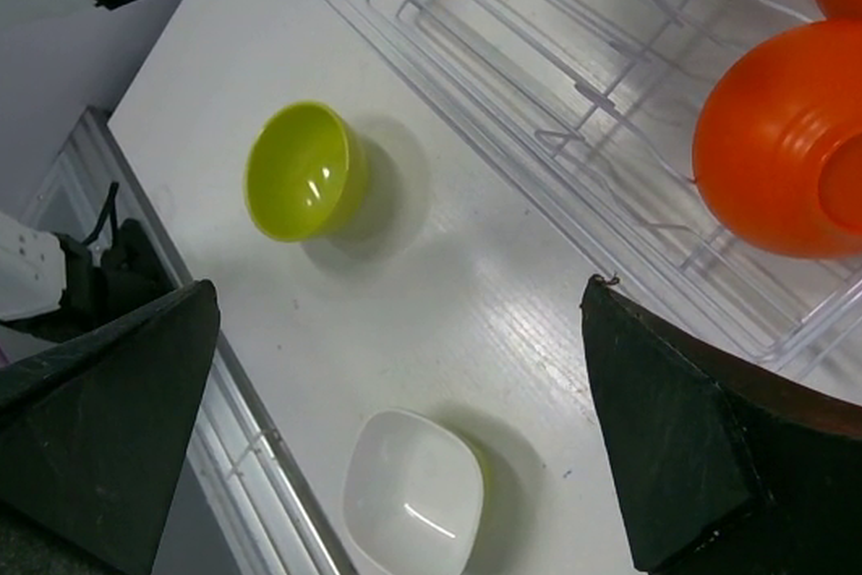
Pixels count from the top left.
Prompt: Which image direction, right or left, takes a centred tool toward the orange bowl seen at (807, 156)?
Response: right

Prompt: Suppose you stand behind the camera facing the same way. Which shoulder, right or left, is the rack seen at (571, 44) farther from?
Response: left

